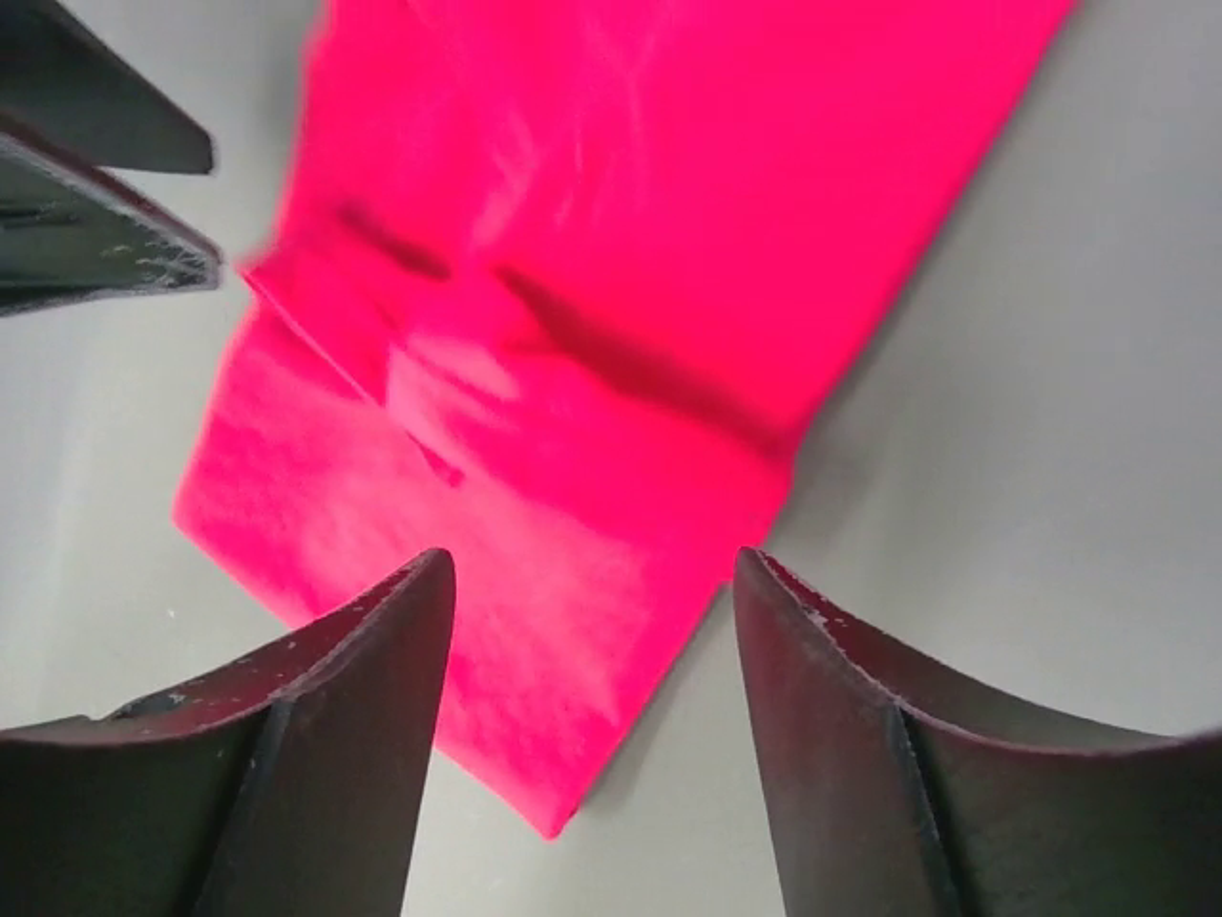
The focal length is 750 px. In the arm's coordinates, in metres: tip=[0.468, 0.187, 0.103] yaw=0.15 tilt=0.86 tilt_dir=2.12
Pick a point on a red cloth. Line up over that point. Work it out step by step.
Red cloth: pixel (596, 239)
Where the gripper would land: (695, 515)
Gap right in the picture ≈ -0.033 m
Gap up in the picture ≈ 0.079 m
Picture right, in the arm's axes = (cos(yaw), sin(yaw)) = (cos(0.15), sin(0.15)) = (0.989, 0.149)
Picture up, in the arm's axes = (-sin(yaw), cos(yaw)) = (-0.149, 0.989)
Move = gap right × picture right + gap up × picture up = -0.033 × (0.989, 0.149) + 0.079 × (-0.149, 0.989) = (-0.044, 0.073) m
New position = tip + move = (0.468, 0.187) + (-0.044, 0.073) = (0.424, 0.260) m
Length of the move = √((-0.044)² + 0.073²) = 0.085 m
Lined up before moving (within 0.02 m)? 0.085 ≥ 0.02, so no
